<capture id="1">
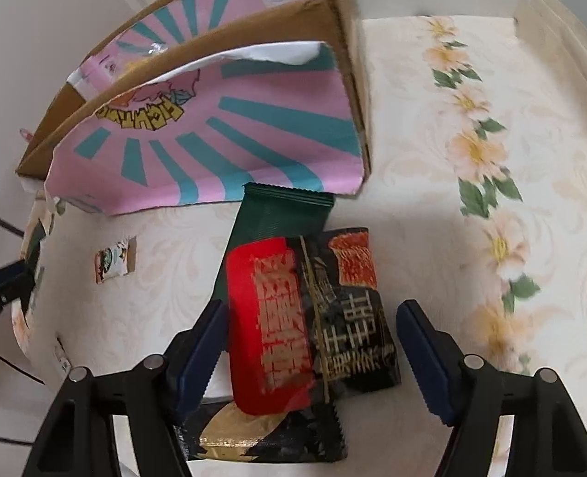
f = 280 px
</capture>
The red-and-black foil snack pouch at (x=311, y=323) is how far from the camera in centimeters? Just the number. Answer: 10.9
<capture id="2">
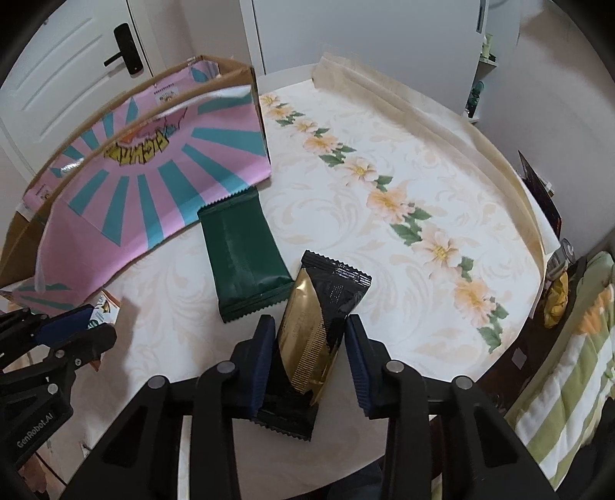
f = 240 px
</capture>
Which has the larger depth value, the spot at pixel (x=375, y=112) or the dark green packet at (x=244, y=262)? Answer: spot at pixel (x=375, y=112)
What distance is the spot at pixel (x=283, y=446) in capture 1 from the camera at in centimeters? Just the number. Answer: 10.6
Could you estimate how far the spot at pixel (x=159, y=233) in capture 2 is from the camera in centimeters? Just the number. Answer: 16.8
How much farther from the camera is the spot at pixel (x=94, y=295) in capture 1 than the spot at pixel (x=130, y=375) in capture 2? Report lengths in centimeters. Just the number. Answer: 7.7
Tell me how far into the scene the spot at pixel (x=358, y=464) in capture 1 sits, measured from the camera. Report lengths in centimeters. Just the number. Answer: 9.7
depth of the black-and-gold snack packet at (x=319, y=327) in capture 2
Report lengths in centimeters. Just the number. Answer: 11.7
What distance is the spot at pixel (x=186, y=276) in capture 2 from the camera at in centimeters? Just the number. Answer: 15.9
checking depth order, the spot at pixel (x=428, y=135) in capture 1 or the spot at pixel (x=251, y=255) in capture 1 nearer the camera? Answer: spot at pixel (x=251, y=255) in capture 1
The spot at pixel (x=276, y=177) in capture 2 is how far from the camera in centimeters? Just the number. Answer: 19.9
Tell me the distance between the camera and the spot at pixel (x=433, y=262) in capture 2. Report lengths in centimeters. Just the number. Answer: 14.9
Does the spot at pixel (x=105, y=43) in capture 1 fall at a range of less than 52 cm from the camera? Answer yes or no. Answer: Yes.
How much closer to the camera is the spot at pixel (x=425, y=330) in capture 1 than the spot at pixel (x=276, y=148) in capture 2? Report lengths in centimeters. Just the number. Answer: 13.7
